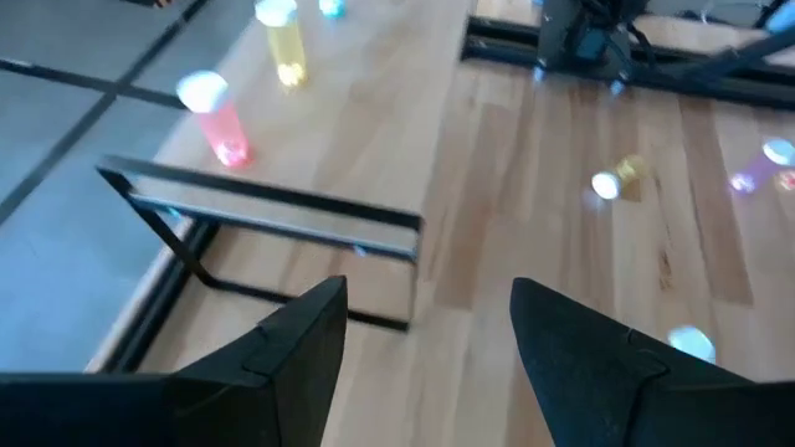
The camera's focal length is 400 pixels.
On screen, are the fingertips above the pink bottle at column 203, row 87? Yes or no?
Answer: no
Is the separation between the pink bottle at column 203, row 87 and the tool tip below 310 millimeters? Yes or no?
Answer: yes
